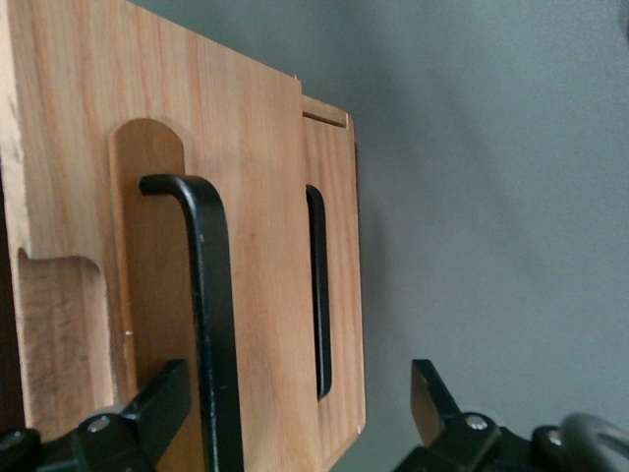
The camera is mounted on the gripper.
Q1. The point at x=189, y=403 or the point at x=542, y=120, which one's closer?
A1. The point at x=189, y=403.

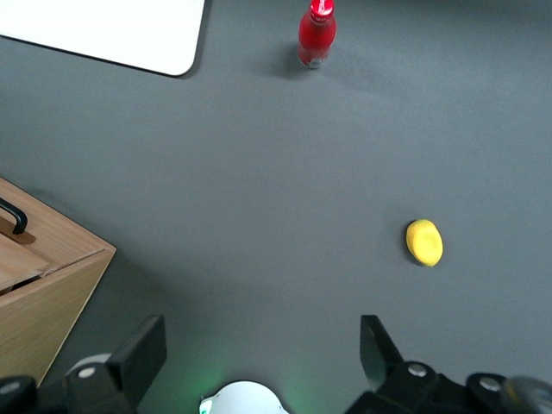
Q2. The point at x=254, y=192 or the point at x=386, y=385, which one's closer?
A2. The point at x=386, y=385.

